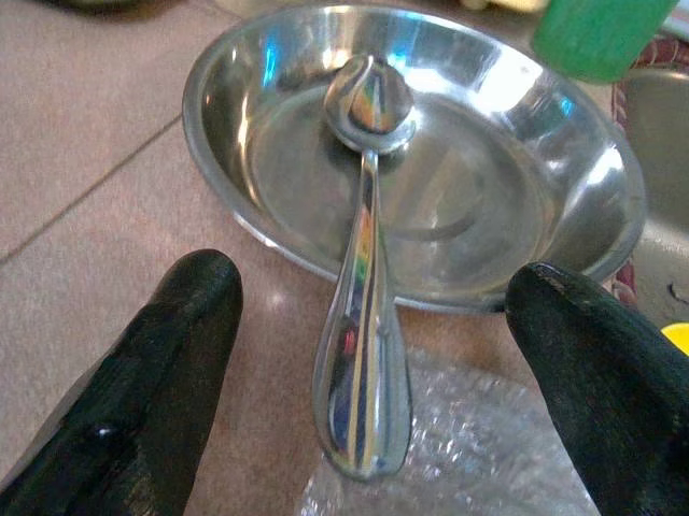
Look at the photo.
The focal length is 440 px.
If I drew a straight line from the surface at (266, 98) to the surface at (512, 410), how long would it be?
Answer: 6 inches
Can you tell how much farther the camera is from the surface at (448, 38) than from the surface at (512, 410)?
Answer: 3 inches
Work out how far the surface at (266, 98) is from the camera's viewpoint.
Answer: 7 inches
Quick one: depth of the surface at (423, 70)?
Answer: 8 inches
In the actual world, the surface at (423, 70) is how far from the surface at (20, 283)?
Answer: 7 inches
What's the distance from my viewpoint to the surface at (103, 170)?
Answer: 6 inches
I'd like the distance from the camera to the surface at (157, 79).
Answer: 8 inches
